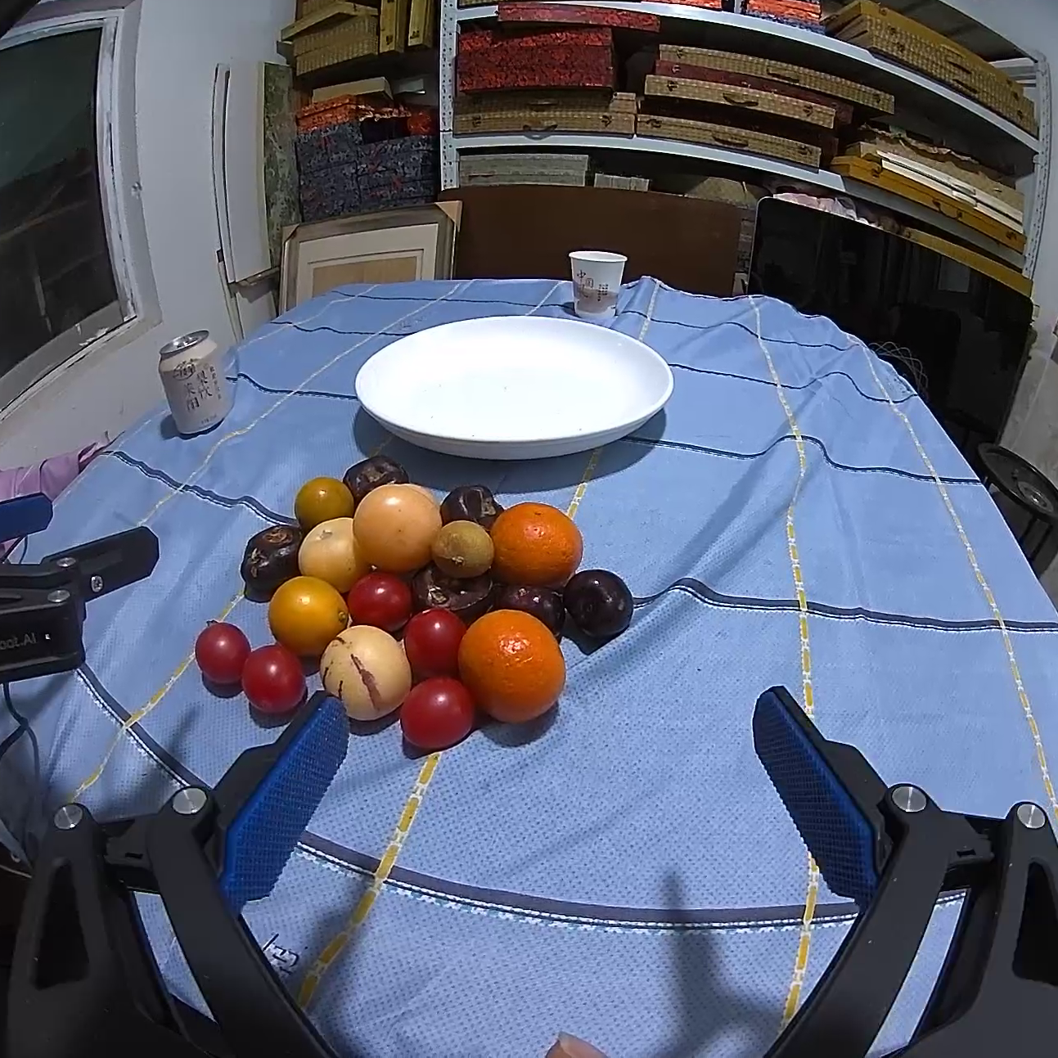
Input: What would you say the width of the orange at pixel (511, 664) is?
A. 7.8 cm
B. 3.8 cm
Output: B. 3.8 cm
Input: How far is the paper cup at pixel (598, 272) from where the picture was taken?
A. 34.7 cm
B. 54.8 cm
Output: B. 54.8 cm
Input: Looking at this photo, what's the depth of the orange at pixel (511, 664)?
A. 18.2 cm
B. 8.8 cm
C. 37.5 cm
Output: A. 18.2 cm
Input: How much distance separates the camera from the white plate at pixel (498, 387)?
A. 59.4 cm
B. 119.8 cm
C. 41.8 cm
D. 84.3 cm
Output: C. 41.8 cm
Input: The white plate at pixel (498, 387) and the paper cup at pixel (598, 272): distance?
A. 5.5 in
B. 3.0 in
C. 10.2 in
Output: C. 10.2 in
